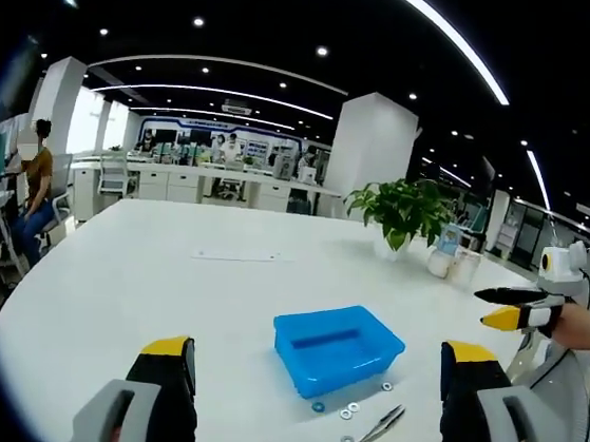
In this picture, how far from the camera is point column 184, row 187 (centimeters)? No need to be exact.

226

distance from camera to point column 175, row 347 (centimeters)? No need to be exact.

8

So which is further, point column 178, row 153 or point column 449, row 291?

point column 178, row 153

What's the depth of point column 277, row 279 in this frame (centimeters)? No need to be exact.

50

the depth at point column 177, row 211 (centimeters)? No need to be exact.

85

